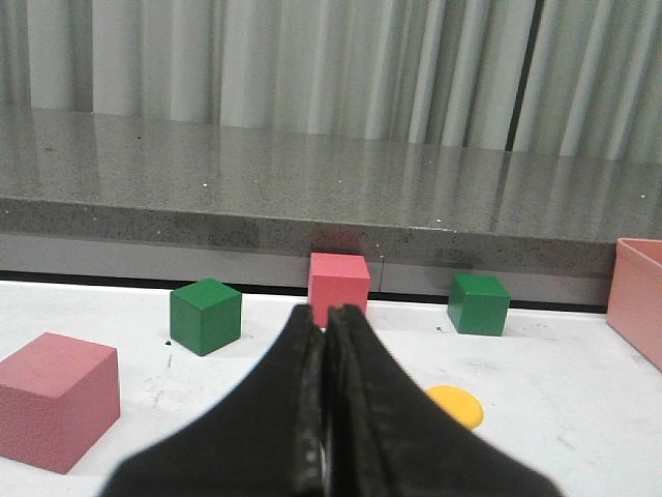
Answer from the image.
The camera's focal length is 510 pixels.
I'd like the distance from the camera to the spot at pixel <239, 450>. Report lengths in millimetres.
62 mm

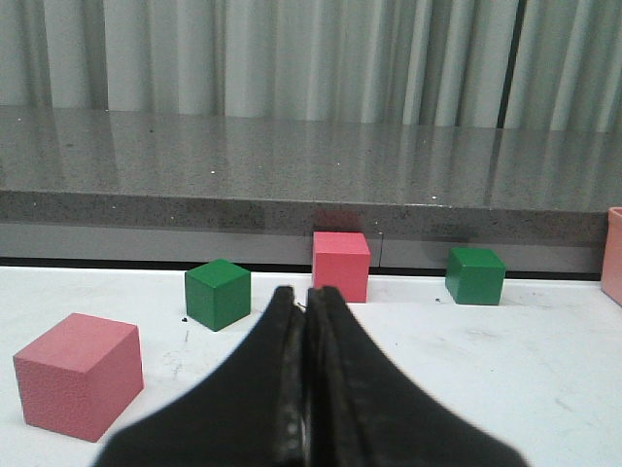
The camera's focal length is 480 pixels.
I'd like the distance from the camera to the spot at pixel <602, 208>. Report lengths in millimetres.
586 mm

